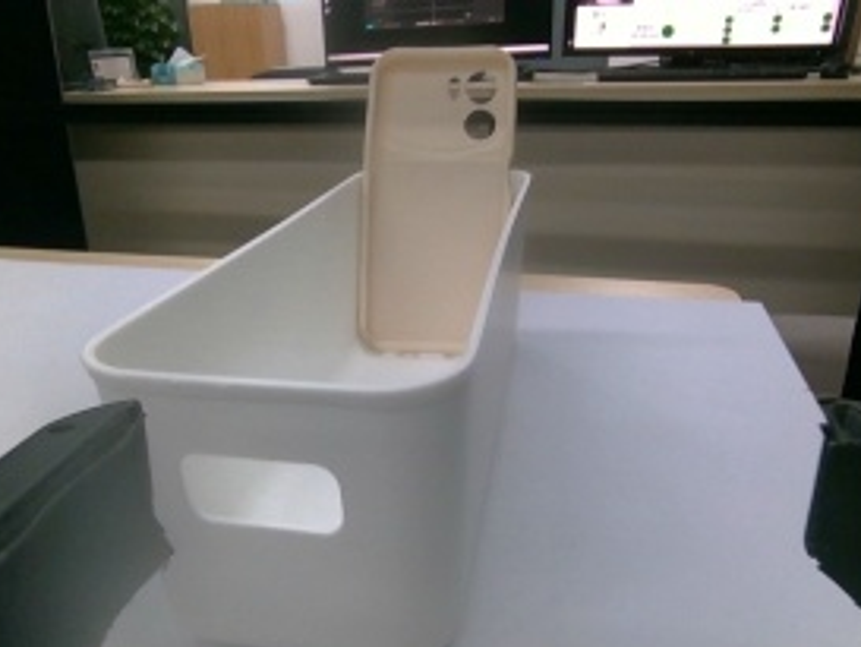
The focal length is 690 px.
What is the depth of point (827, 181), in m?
1.40
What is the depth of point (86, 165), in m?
1.74
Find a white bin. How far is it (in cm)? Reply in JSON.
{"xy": [320, 437], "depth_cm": 15.4}
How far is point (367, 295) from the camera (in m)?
0.39
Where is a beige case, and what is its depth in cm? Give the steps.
Position in the image: (443, 89)
Edge pixels: (424, 351), (446, 49)
Span in the image = √((446 − 424)² + (351 − 49)²) = 303 px
True span ≈ 16.9 cm
Distance = focal length × true span / span in the image = 690 × 16.9 / 303 = 38.5 cm
